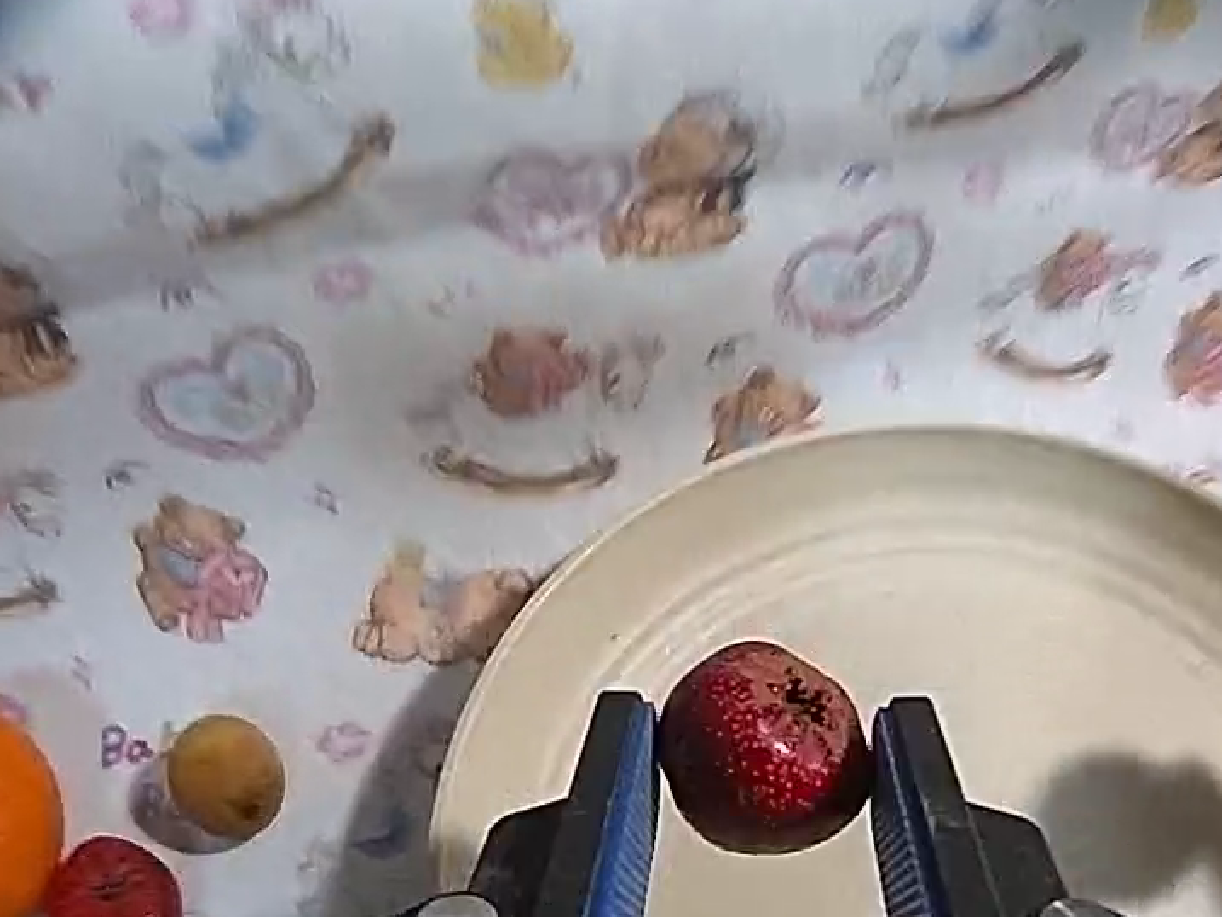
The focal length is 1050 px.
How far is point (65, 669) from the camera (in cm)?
19.4
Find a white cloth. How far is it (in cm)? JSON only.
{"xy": [418, 205], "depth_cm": 17.0}
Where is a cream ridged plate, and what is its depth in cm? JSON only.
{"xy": [1100, 580], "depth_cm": 22.2}
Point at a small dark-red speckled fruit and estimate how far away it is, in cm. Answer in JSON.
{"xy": [767, 745], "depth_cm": 11.1}
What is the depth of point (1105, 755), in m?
0.196
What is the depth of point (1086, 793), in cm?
19.1
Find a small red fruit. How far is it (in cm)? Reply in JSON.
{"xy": [115, 907], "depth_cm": 14.7}
